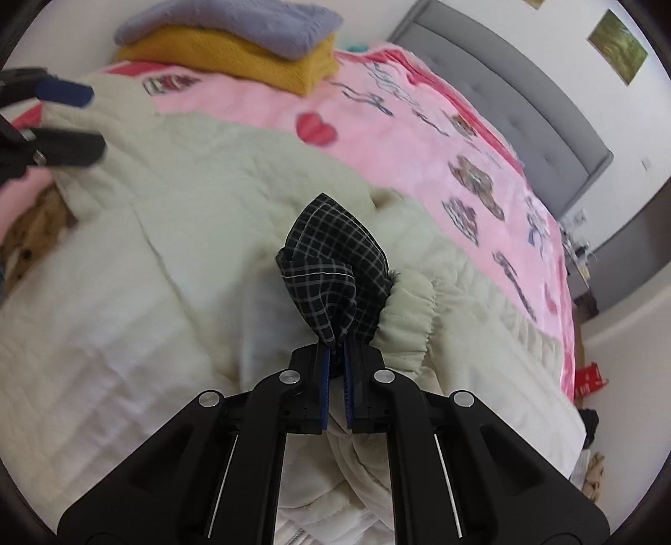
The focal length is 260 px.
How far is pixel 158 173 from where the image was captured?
0.161 metres

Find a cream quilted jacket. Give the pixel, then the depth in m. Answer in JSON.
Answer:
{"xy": [176, 217], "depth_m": 0.158}

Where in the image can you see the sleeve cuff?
[404, 314]

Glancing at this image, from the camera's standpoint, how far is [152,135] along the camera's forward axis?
0.178 meters

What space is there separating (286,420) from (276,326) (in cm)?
9.5

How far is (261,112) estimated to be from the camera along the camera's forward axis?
340 millimetres

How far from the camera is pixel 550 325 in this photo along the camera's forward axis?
41.9 centimetres

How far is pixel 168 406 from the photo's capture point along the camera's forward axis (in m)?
0.111

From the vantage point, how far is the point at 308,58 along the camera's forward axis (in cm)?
36.0

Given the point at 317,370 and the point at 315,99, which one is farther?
the point at 315,99

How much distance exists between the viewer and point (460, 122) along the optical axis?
2.996 ft

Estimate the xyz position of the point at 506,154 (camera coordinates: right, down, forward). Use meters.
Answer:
(0.816, -0.527, 0.934)

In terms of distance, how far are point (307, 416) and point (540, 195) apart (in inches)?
66.48

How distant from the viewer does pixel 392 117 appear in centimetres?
55.5

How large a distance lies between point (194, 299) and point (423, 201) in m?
0.371

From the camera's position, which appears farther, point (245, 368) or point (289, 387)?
point (245, 368)

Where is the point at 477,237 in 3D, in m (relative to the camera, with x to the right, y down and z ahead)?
(0.265, -0.052, 0.426)

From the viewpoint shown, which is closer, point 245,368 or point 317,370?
point 317,370

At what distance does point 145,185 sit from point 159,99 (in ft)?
0.891
